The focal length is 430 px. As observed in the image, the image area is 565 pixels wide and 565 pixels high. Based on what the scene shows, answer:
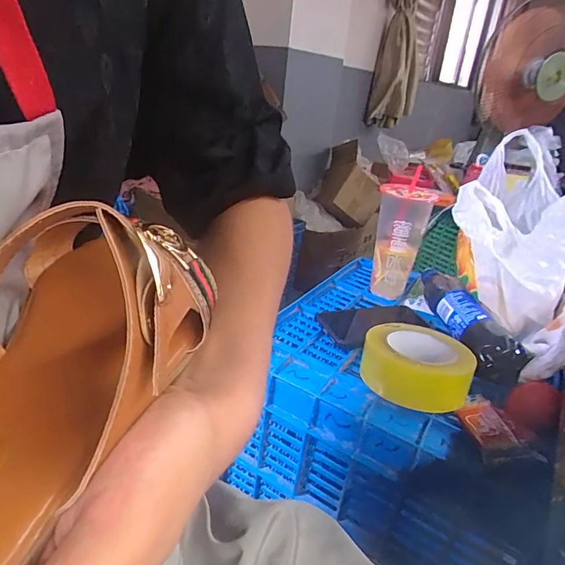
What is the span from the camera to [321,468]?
509 mm

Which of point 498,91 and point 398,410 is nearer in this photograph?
point 398,410

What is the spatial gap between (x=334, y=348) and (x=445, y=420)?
163 mm

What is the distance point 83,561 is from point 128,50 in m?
0.193

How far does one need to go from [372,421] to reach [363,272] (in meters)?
0.425

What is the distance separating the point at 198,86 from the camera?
0.786 feet

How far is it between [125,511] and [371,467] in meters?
0.392

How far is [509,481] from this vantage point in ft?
1.276

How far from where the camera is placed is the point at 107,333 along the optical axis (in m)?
0.194

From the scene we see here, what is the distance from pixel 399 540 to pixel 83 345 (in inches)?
17.22

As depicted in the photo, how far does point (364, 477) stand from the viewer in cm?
47.4

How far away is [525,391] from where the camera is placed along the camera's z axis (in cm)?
48.0

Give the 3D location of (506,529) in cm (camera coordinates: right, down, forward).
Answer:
(20.5, 22.6, 39.4)

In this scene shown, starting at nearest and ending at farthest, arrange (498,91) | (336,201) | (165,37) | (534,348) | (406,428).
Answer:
(165,37) < (406,428) < (534,348) < (498,91) < (336,201)

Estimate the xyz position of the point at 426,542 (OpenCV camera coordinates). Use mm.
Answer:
(151, 274, 453)

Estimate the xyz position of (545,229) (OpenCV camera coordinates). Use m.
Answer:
(0.411, -0.083, 0.675)

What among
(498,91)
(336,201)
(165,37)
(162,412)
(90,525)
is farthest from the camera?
(336,201)

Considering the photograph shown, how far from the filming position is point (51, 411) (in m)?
0.159

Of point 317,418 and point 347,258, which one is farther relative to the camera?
point 347,258

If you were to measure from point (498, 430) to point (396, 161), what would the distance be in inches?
48.46

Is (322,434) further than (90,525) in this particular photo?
Yes

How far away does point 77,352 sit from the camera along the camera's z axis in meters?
0.185

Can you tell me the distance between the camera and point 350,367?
1.896 feet
